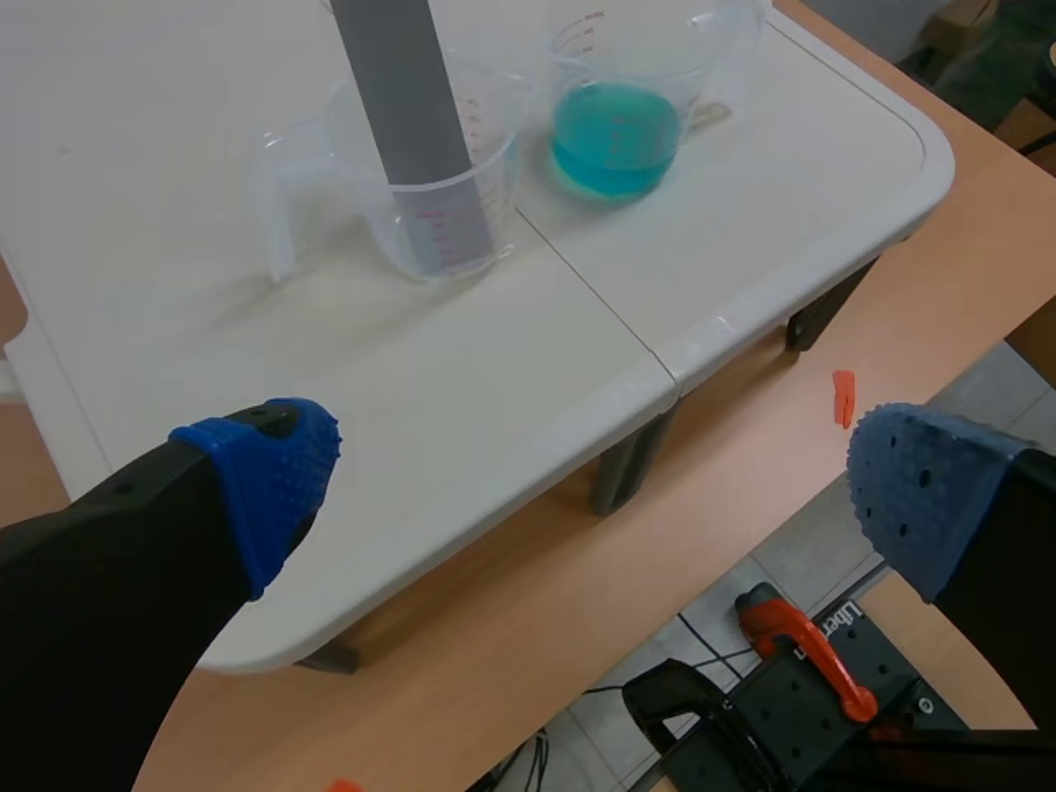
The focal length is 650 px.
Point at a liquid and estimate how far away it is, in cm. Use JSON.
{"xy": [617, 132], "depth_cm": 35.7}
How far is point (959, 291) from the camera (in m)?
0.654
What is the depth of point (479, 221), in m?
0.340
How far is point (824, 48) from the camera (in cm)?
45.9
